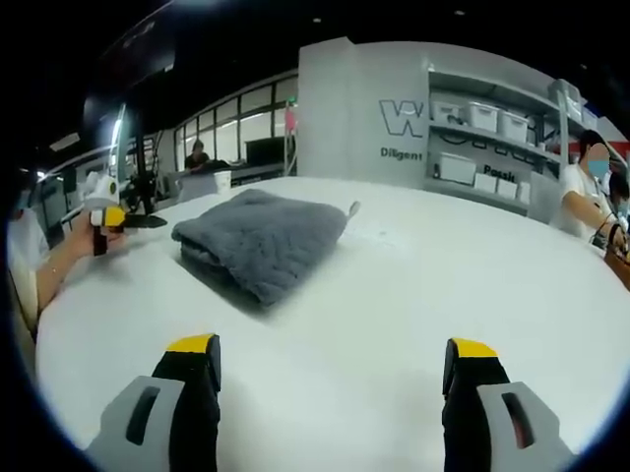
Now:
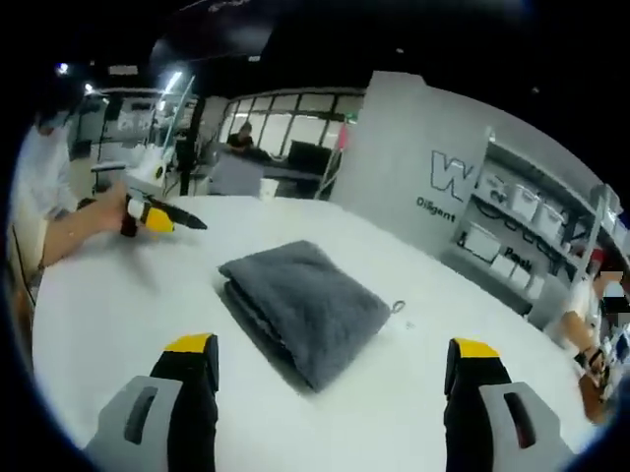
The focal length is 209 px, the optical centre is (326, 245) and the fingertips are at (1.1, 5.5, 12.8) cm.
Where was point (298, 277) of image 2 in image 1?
[244, 213]
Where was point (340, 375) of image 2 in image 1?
[299, 286]
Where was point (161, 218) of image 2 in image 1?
[116, 213]
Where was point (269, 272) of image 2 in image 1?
[214, 218]
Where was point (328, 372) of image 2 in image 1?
[282, 282]
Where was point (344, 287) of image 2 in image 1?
[292, 207]
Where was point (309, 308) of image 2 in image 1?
[254, 231]
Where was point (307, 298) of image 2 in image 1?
[252, 224]
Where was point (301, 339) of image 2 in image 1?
[247, 259]
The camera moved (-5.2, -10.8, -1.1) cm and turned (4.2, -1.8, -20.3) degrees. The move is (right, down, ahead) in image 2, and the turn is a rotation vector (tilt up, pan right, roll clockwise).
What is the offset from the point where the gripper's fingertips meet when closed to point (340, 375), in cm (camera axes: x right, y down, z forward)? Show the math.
In image 1: (299, 286)
Lens distortion: too large to triangulate
Depth ~ 22.8 cm
Right of the camera ~ 1.7 cm
Down from the camera ~ 16.6 cm
From the fingertips = (right, down, depth) - fingertips = (1.7, 16.6, 22.8) - (1.1, 5.5, 12.8) = (0.6, 11.1, 10.0) cm
Between the fingers? no
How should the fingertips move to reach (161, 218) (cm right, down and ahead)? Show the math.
In image 1: (116, 213)
Lens distortion: too large to triangulate
Depth ~ 21.5 cm
Right of the camera ~ -22.3 cm
Down from the camera ~ -3.6 cm
From the fingertips = (right, down, depth) - fingertips = (-22.3, -3.6, 21.5) - (1.1, 5.5, 12.8) = (-23.4, -9.1, 8.7) cm
Between the fingers? no
